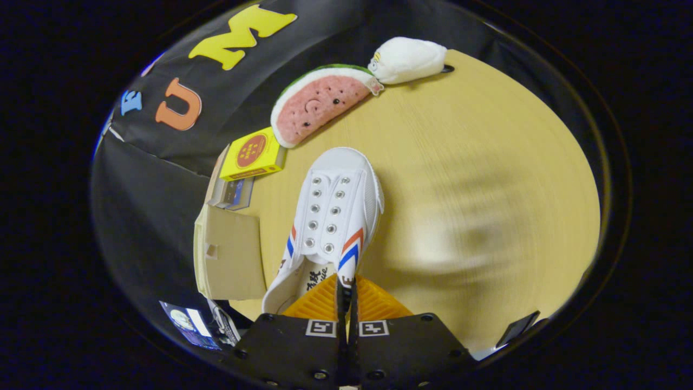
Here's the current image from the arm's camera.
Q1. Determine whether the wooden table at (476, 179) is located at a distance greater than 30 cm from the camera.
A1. Nope.

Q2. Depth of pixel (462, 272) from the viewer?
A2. Somewhere near 14.3 cm.

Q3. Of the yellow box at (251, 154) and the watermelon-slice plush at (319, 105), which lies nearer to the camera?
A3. Looks like the watermelon-slice plush.

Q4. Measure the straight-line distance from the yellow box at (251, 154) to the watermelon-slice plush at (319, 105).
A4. About 28.5 cm, straight-line.

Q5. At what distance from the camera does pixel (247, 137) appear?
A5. 49.3 cm, roughly.

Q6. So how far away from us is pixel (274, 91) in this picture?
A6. It's roughly 47.6 cm from the lens.

